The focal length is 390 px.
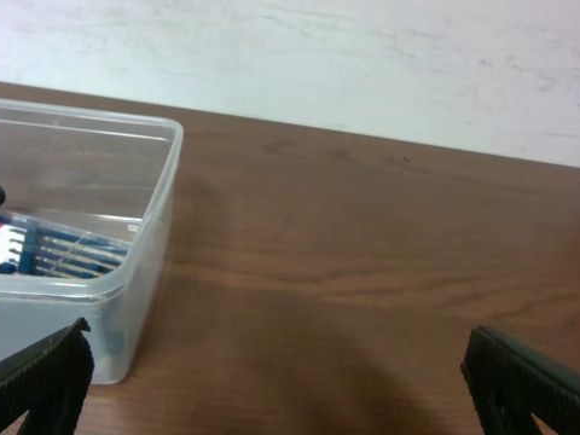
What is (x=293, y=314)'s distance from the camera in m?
0.301

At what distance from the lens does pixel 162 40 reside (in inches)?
20.20

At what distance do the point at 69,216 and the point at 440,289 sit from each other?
0.337 m

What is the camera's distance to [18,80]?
0.544m

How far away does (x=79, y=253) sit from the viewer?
29.8 centimetres

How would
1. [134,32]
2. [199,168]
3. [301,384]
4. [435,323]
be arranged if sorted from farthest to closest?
[134,32] > [199,168] > [435,323] > [301,384]

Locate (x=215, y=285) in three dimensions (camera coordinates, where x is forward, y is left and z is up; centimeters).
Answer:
(31.2, 6.0, -5.5)

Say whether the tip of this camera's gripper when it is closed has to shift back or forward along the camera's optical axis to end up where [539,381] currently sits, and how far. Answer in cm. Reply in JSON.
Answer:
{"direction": "back", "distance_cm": 2.5}

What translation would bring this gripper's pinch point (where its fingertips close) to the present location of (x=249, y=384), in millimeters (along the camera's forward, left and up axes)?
(154, 22, -72)

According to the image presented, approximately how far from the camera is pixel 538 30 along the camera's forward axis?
20.57 inches

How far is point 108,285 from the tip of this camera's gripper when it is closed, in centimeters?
10.8

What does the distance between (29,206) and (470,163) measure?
563 mm

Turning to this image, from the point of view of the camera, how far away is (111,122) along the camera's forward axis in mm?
297

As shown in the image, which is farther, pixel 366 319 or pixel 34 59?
pixel 34 59

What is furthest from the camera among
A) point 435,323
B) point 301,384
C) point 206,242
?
point 206,242

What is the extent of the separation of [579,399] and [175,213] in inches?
13.90

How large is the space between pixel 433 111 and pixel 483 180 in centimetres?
12.5

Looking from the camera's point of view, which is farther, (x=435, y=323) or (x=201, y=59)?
(x=201, y=59)

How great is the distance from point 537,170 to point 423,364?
0.462m

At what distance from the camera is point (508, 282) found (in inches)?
14.82

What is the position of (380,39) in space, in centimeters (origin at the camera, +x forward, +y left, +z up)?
(52.2, -11.9, 23.7)

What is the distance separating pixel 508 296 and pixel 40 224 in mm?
409

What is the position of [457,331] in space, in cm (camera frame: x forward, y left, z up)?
(31.4, -13.2, -9.0)

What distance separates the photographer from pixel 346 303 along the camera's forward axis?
1.049ft

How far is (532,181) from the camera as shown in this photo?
0.572 metres

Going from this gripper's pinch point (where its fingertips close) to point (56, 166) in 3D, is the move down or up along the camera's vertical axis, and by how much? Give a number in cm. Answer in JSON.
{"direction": "up", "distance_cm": 7.7}

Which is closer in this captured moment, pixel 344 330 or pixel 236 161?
pixel 344 330
